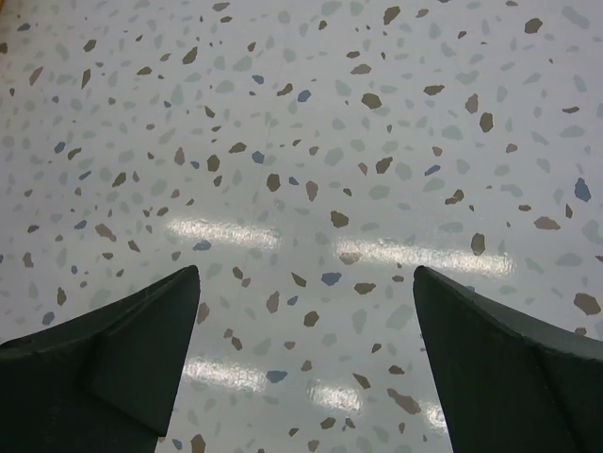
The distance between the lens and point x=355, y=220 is 355 mm.
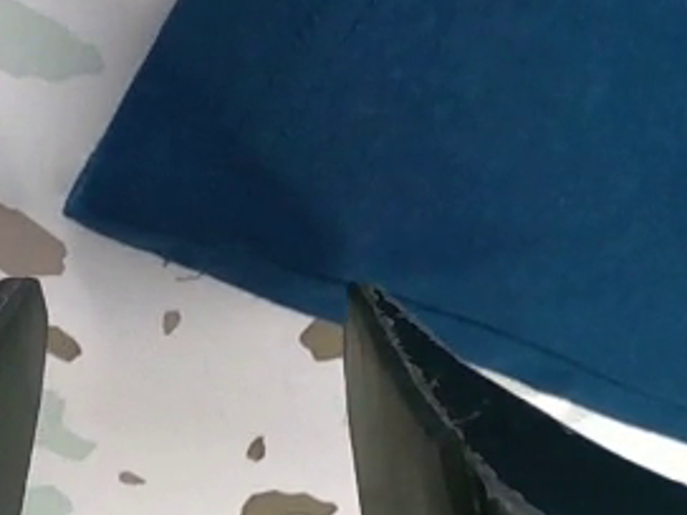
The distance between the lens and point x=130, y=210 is 163 mm.
